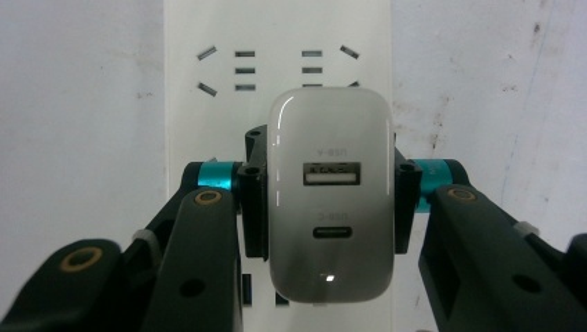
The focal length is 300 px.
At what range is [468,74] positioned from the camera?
14.5 centimetres

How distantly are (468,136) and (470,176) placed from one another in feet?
0.06

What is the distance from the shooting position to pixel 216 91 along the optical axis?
11.3 centimetres

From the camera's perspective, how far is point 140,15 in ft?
0.46

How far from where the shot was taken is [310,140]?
74 mm

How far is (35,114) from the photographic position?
5.54 inches

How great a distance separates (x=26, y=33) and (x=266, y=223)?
0.495 feet

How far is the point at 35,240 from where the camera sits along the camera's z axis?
5.55 inches

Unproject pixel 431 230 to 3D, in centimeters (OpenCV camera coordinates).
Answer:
(3.6, 1.7, 7.8)

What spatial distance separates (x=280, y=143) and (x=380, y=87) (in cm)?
5.8

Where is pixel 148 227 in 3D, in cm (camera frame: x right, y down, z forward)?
(-3.6, 1.5, 7.4)

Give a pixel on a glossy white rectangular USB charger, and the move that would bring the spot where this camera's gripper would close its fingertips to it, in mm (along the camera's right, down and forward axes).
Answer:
[331, 198], offset (1, 2, -38)

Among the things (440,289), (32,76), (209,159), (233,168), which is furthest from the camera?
(32,76)

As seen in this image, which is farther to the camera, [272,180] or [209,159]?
[209,159]

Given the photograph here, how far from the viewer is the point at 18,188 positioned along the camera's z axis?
0.461 feet

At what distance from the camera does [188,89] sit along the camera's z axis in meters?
0.11

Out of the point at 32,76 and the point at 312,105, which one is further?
the point at 32,76

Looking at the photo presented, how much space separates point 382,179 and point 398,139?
0.08 meters
